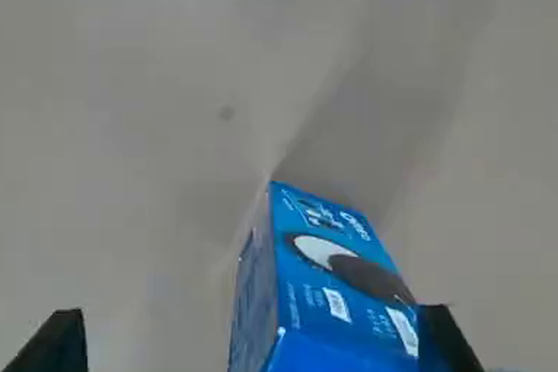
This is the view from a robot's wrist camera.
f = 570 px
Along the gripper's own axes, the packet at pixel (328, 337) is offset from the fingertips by 2.0 centimeters to the right, 1.1 centimeters down and 0.5 centimeters forward.
